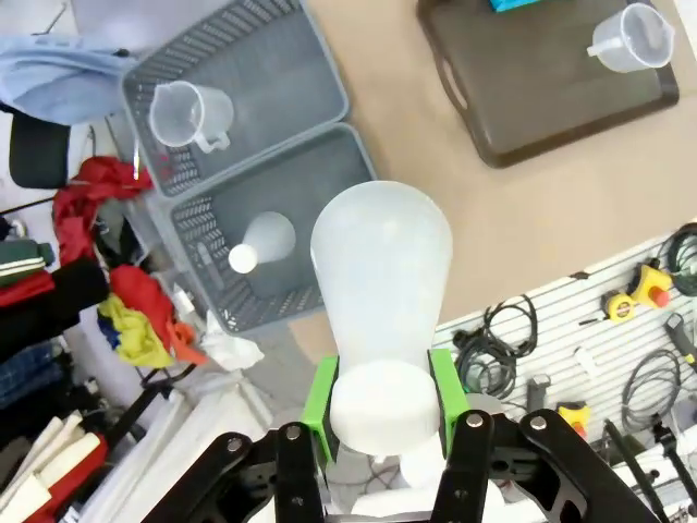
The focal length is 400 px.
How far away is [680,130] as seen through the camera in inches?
19.22

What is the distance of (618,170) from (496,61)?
0.269 metres

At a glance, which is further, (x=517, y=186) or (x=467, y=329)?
(x=467, y=329)

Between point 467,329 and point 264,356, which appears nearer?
point 467,329

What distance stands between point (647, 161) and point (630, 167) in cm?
4.0

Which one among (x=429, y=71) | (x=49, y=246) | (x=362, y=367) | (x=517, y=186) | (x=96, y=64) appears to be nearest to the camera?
(x=362, y=367)

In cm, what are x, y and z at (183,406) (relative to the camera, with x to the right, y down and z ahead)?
(-90.3, 74.0, 189.7)

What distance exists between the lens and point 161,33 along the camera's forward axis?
1389 mm

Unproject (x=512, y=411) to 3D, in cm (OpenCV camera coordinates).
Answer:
(38.1, 34.2, 85.3)

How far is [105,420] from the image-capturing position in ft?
6.762

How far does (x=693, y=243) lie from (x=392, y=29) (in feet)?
2.554

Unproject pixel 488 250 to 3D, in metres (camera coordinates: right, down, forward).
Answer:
(0.220, -0.029, 0.618)

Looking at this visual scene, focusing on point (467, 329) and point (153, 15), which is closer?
point (467, 329)

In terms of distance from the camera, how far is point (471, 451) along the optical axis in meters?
0.088

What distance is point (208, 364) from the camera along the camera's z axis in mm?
1872

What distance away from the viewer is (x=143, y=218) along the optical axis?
5.035 ft

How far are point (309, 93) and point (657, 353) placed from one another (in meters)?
0.966

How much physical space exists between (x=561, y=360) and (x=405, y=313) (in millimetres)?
824

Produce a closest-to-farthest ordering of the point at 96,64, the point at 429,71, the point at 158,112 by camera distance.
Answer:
the point at 158,112
the point at 429,71
the point at 96,64

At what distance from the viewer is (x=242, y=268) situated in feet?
1.727

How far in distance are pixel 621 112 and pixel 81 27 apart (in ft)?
7.418

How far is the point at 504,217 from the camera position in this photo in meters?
0.597

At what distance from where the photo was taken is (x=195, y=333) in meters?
1.633
